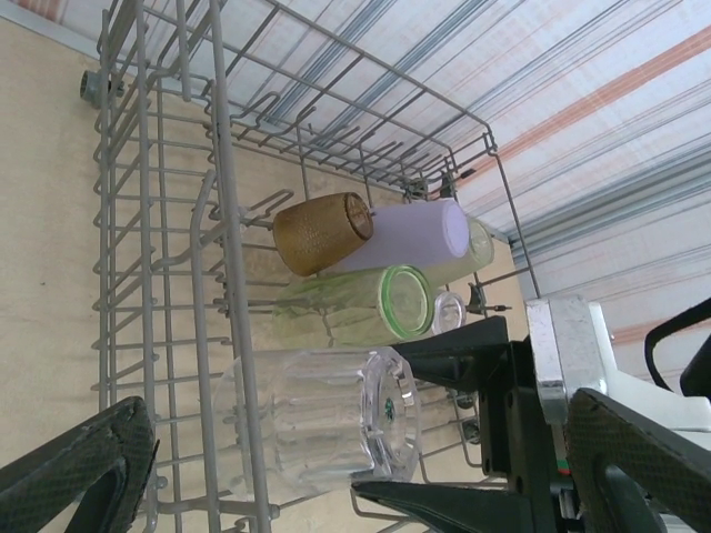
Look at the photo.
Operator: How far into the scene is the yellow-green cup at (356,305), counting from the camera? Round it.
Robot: The yellow-green cup at (356,305) sits about 14 inches away.
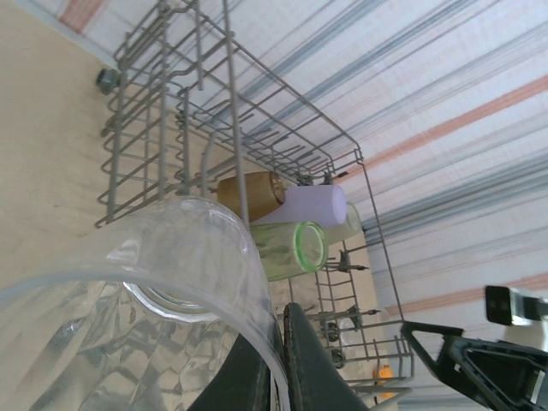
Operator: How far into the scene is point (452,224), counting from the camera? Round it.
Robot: Point (452,224) sits about 36 inches away.
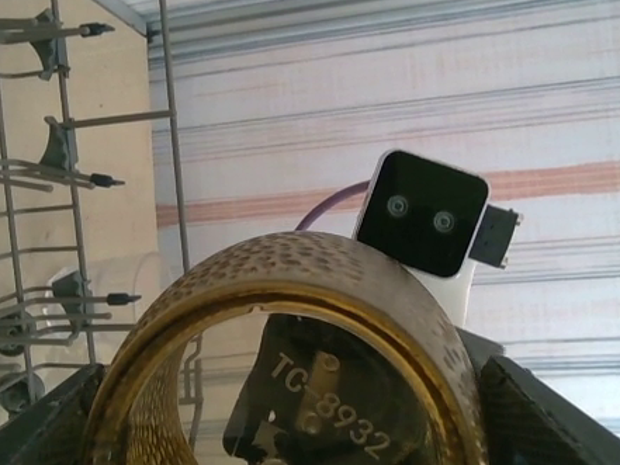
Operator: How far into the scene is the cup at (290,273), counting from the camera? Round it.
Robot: The cup at (290,273) sits about 3 inches away.
